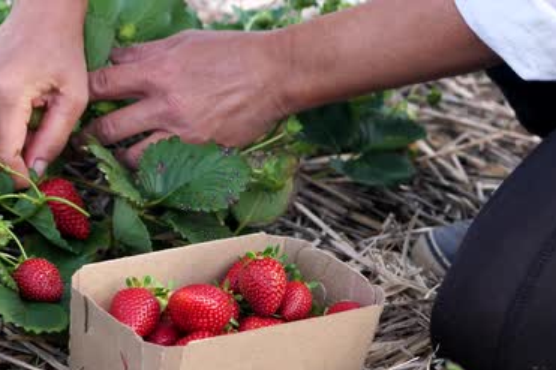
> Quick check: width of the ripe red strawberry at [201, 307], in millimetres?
27
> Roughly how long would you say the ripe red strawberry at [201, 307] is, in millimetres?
40
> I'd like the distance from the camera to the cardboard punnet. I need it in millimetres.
1087
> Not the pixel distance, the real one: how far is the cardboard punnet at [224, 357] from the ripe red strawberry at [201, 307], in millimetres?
40
